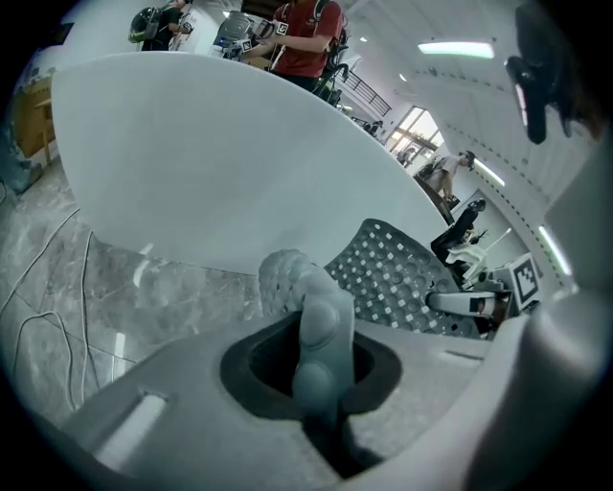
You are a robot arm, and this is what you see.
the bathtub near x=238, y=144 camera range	22 centimeters
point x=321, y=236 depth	46 centimeters
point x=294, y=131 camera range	22 centimeters
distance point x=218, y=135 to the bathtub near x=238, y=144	4 centimeters
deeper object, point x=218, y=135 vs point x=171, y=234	point x=171, y=234
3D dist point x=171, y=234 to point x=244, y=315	34 centimeters
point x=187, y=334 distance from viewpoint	31 centimeters
